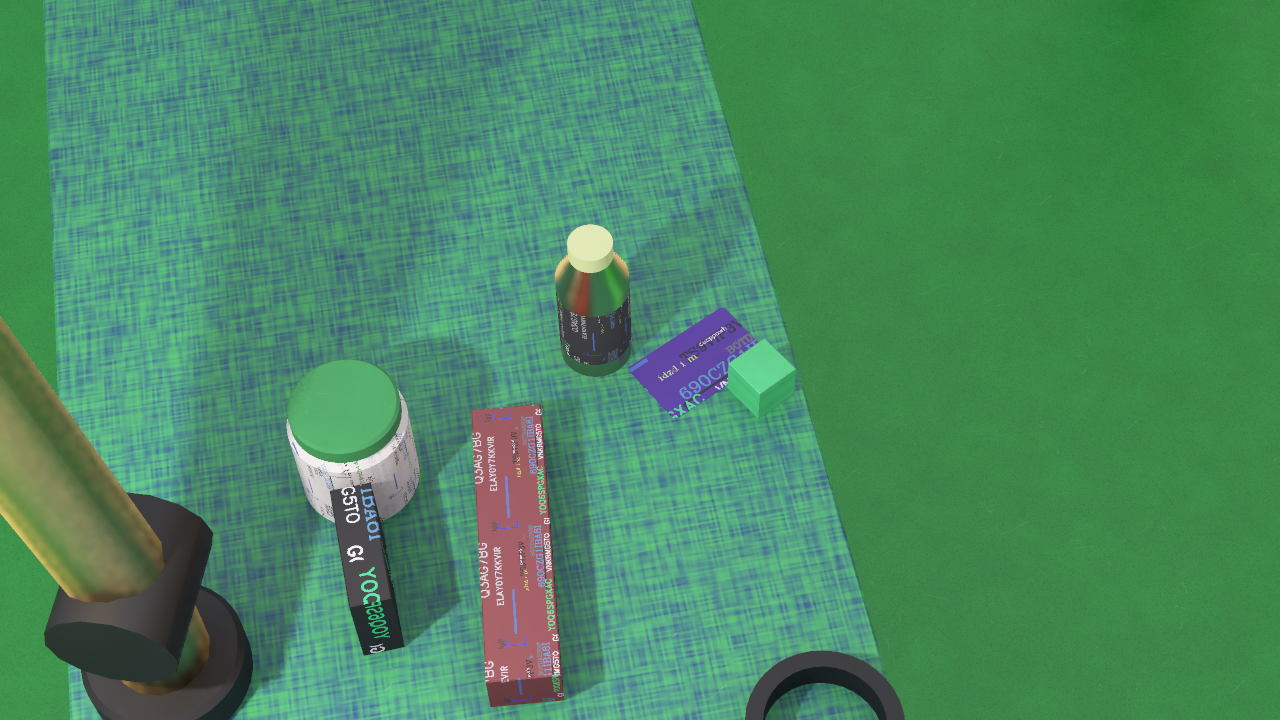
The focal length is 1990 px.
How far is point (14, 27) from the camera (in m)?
2.503
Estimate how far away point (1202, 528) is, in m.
2.079
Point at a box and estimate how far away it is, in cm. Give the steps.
Pixel: (516, 557)
Endpoints: (503, 407), (525, 703)
Size in the image = √((525 − 503)² + (703 − 407)²) = 297 px
Real size ≈ 20.2 cm
Distance = focal length × real size / size in the image = 1990 × 20.2 / 297 = 135.3 cm
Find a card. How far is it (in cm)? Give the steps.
Pixel: (693, 362)
Endpoints: (651, 394), (746, 330)
Size in the image = √((746 − 651)² + (394 − 330)²) = 115 px
Real size ≈ 8.5 cm
Distance = focal length × real size / size in the image = 1990 × 8.5 / 115 = 147.1 cm
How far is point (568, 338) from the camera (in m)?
1.363
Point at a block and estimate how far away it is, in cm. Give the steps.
Pixel: (761, 378)
Endpoints: (739, 356), (783, 400)
Size in the image = √((783 − 739)² + (400 − 356)²) = 62 px
Real size ≈ 4.3 cm
Distance = focal length × real size / size in the image = 1990 × 4.3 / 62 = 138.0 cm
